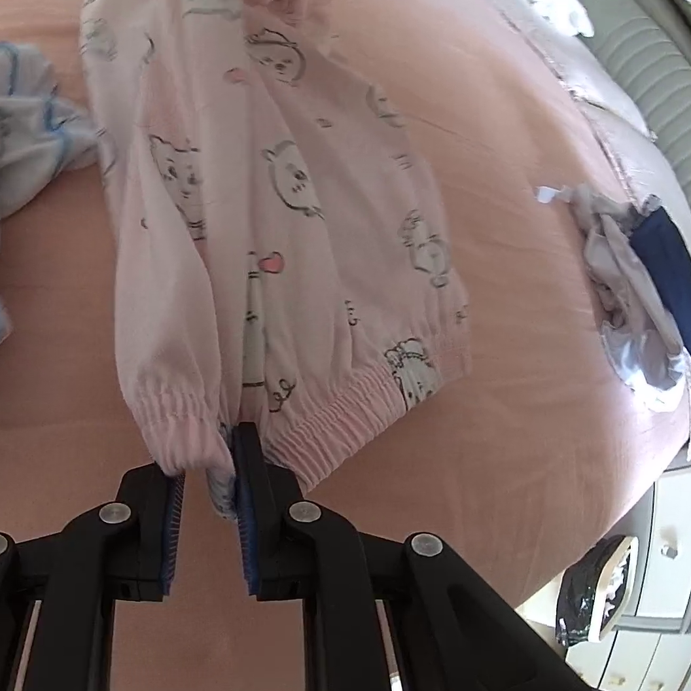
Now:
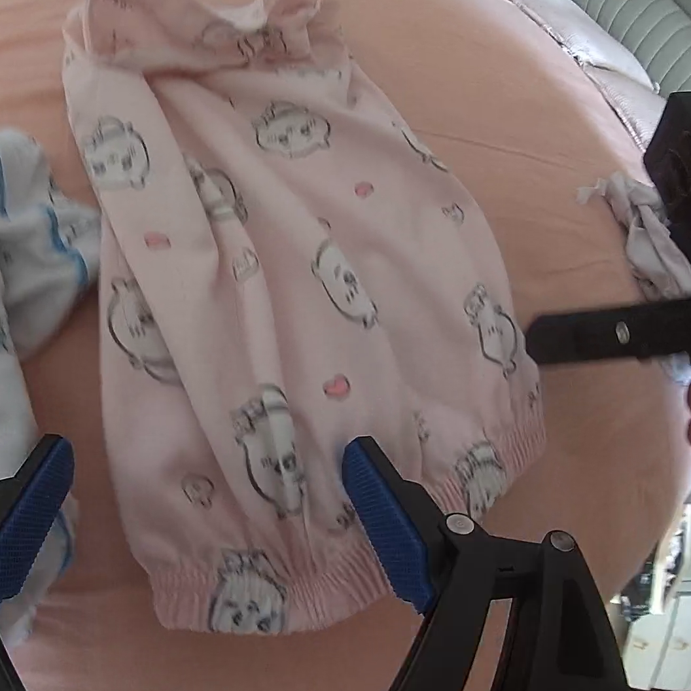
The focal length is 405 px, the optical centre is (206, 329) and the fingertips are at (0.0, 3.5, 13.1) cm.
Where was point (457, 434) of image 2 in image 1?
[386, 326]
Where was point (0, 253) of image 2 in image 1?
[1, 128]
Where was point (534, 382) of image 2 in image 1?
[462, 304]
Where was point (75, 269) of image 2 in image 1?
[60, 143]
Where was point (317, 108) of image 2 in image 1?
[302, 45]
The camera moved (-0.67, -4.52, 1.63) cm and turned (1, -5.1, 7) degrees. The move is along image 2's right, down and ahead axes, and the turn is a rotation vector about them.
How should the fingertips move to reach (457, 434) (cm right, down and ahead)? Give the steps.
Match in image 1: (386, 326)
Lens distortion: too large to triangulate
Depth ~ 13.6 cm
Right of the camera ~ 10.1 cm
Down from the camera ~ 4.2 cm
Offset = (right, down, depth) - fingertips = (10.1, 4.2, 13.6) - (0.0, 3.5, 13.1) = (10.1, 0.7, 0.5) cm
Would the fingertips close on that exact spot? no
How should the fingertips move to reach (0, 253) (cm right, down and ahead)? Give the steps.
Match in image 1: (1, 128)
Lens distortion: too large to triangulate
Depth ~ 13.9 cm
Right of the camera ~ -7.9 cm
Down from the camera ~ -2.9 cm
Offset = (right, down, depth) - fingertips = (-7.9, -2.9, 13.9) - (0.0, 3.5, 13.1) = (-7.9, -6.4, 0.8) cm
Would the fingertips close on that exact spot? no
